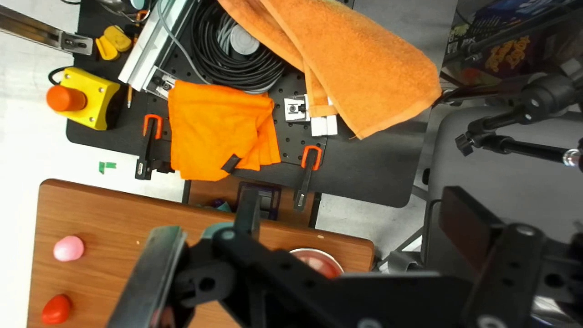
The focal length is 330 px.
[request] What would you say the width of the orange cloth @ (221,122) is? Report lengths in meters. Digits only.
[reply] 0.164
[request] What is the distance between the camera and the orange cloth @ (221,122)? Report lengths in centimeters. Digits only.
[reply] 52.2
